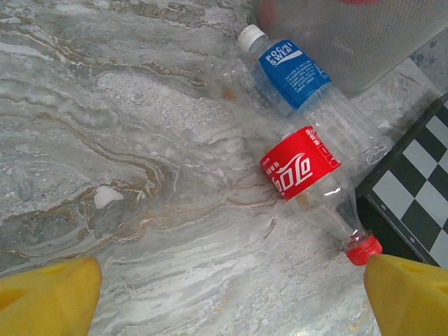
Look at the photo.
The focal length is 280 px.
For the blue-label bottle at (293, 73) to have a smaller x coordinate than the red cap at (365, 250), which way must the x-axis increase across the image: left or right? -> right
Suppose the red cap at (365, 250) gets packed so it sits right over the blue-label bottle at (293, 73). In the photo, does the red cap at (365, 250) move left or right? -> left
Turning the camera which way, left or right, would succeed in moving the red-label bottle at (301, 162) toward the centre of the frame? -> right
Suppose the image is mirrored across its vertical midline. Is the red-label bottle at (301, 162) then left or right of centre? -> left
